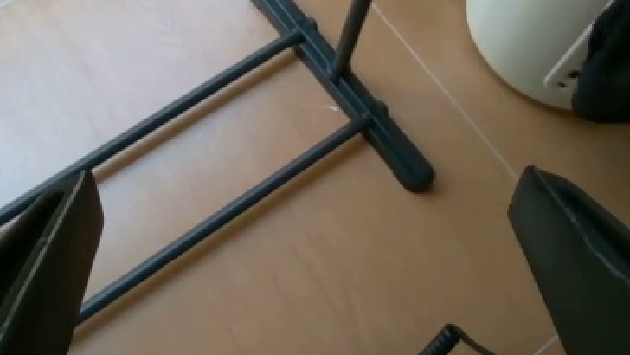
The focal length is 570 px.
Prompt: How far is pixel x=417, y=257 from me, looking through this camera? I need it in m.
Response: 0.753 m

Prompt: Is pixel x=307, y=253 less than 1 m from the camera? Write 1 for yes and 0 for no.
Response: 1

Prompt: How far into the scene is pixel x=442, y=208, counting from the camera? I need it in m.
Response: 0.782 m

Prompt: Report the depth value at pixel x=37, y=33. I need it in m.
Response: 0.783 m

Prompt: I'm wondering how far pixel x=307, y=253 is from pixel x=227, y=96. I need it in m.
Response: 0.248 m

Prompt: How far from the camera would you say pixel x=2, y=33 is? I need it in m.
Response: 0.774 m

